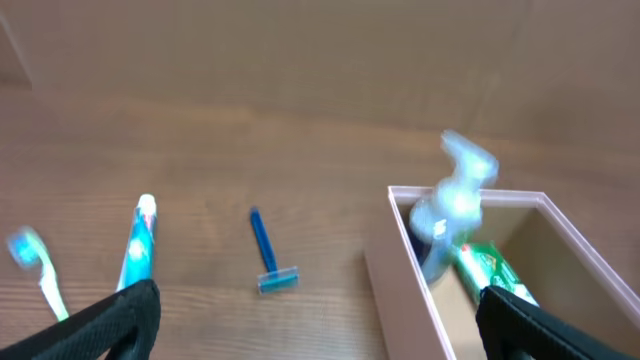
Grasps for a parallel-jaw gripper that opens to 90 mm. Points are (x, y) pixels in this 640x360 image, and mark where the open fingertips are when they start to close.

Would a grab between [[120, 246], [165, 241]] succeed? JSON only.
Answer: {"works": true}

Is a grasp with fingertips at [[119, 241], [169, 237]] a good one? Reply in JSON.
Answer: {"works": true}

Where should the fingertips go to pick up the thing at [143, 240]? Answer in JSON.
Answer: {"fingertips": [[122, 241], [166, 239]]}

